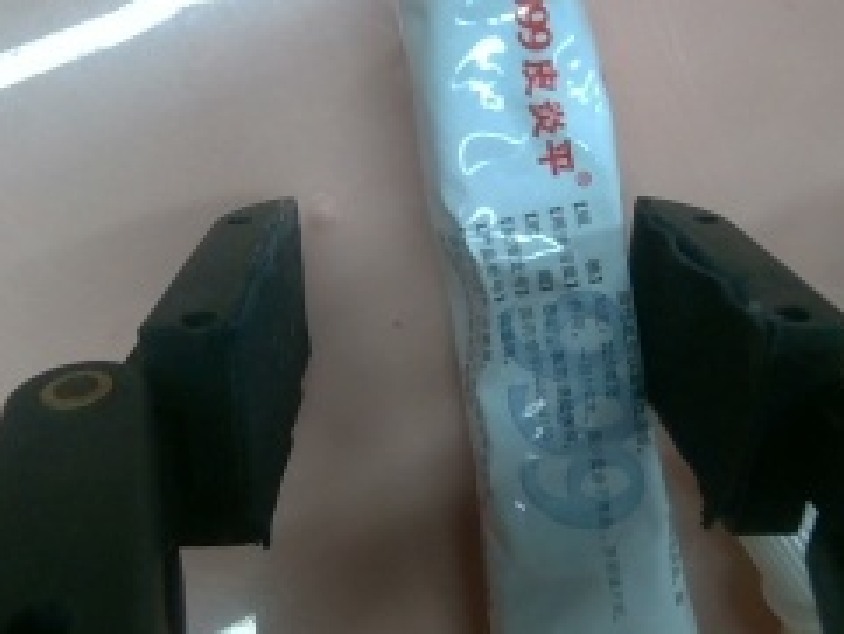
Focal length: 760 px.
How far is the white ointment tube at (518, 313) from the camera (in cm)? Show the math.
Real span ≈ 2.3 cm
Edges: (452, 323), (633, 298)
Apparent span = sqrt((633 - 452)^2 + (323 - 298)^2) = 183 px
Distance = focal length * real span / apparent span = 760 * 2.3 / 183 = 9.6 cm
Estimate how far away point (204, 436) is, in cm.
7.2
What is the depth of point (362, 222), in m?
0.107
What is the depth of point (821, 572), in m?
0.069
